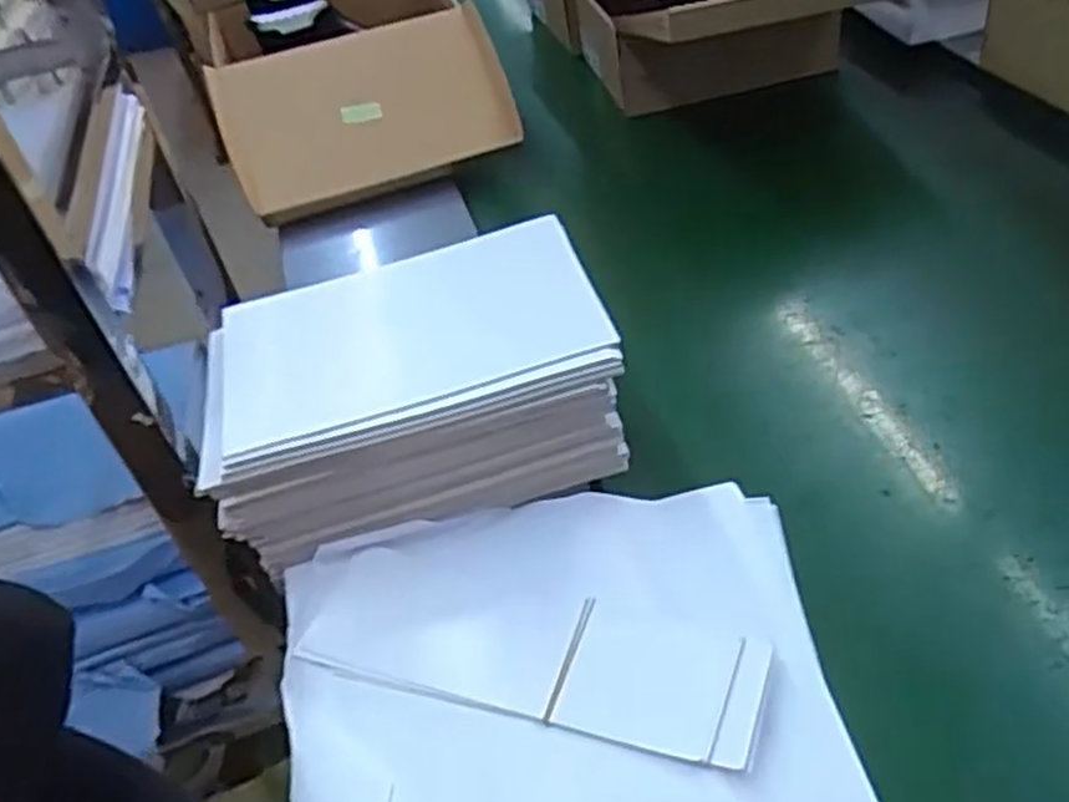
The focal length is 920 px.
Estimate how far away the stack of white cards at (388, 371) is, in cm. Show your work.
Endpoints: (201, 457), (620, 335)
True span ≈ 37.3 cm
Span in the image = √((620 − 201)² + (457 − 335)²) = 436 px
Distance = focal length × true span / span in the image = 920 × 37.3 / 436 = 78.7 cm
